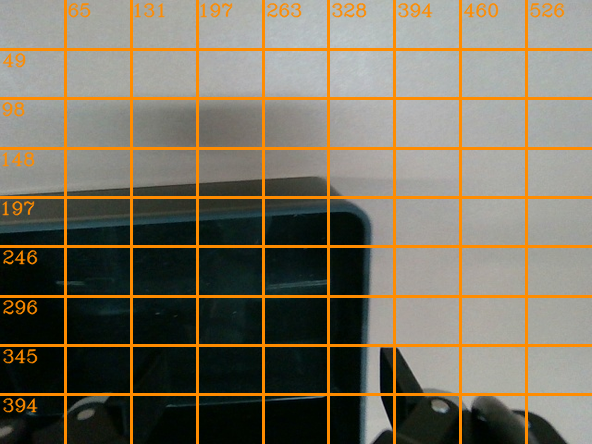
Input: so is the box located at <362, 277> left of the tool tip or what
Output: nope
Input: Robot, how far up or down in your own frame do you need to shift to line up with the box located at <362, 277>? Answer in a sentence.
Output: The TCP, moving up or down in the tool frame to center on the box located at <362, 277>, needs to go 2.0 cm up.
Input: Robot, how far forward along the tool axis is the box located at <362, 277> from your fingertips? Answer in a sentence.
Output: Only counting the approach direction, the box located at <362, 277> is forward of the fingertip plane by 5.5 cm.
